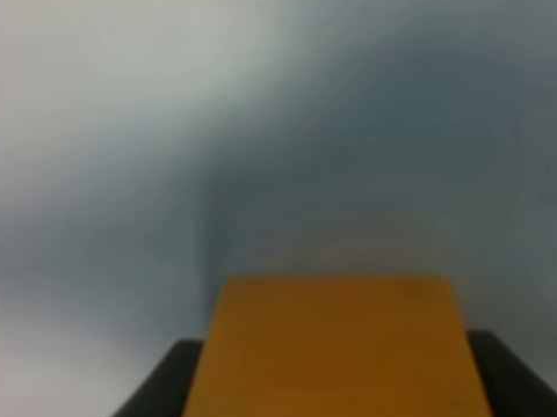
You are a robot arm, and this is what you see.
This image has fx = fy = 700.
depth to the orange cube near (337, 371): 4.0 in
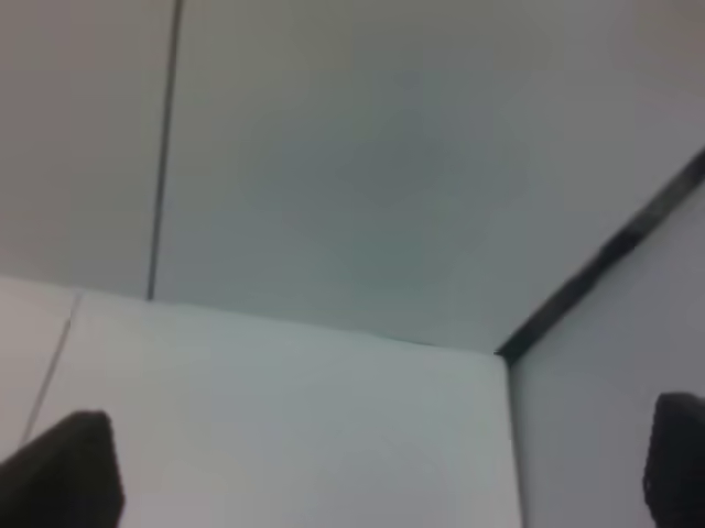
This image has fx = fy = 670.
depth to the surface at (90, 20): 17.8 in
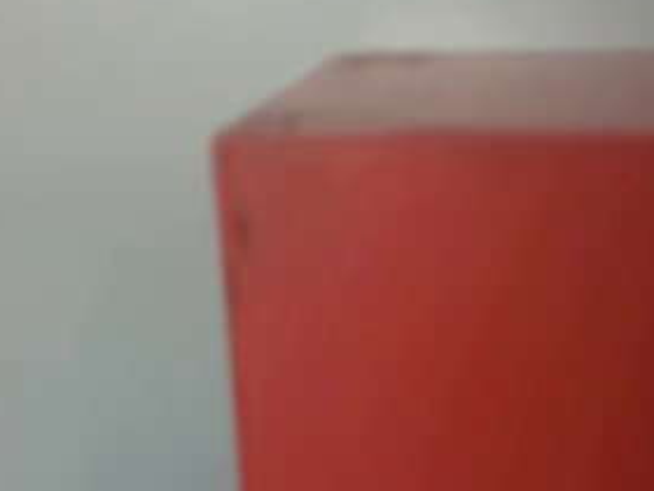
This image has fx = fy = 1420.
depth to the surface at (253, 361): 4.0 in
